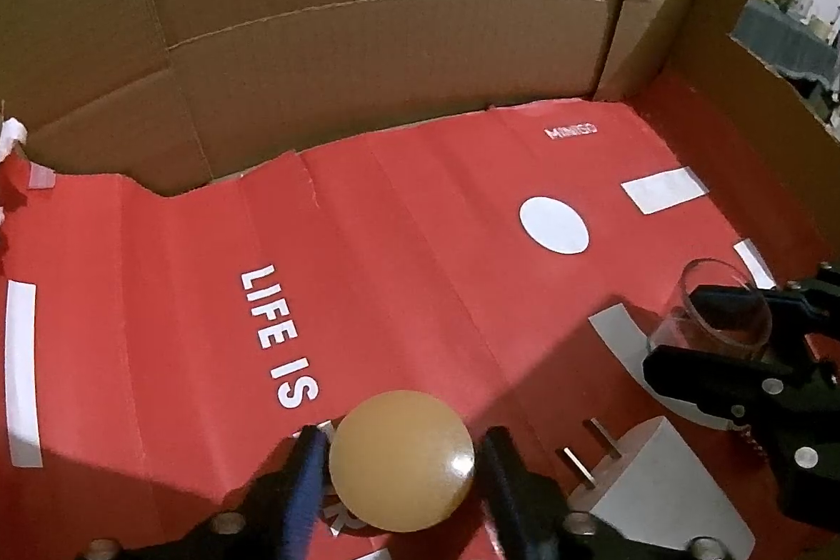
* **width of the egg in scene (cm):** 3.8
* **the red mat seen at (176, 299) distance from viewpoint (cm):** 14.1
* **distance camera to the red sheet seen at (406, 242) (cm):** 16.2
* **3D distance between the red mat and the egg seen at (401, 459) (cm):** 9.6
